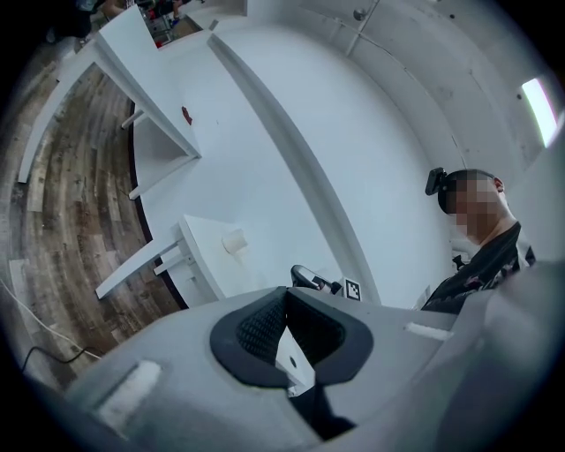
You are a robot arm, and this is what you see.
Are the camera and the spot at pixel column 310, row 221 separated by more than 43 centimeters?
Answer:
Yes.
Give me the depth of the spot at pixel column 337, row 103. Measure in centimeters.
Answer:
93.5 centimeters.
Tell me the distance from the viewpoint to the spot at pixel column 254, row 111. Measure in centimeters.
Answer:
95.8 centimeters.
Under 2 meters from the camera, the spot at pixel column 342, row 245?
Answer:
Yes.
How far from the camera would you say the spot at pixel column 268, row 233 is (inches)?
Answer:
36.3 inches.
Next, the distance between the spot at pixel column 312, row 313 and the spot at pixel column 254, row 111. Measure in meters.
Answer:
1.379 meters.
